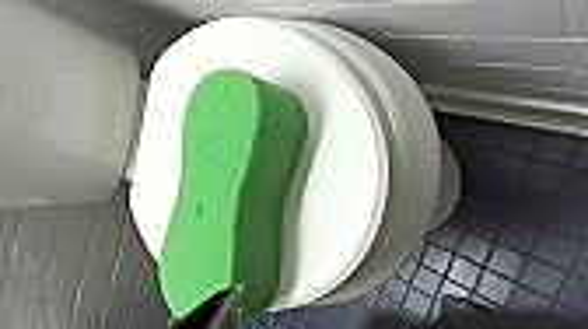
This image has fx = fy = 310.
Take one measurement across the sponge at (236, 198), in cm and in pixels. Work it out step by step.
Actual size ≈ 10.3 cm
Edges: (179, 188), (282, 207)
Size in the image = √((282 − 179)² + (207 − 188)²) = 105 px
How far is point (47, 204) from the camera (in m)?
0.611
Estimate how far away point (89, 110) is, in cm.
56.6
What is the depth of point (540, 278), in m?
0.497
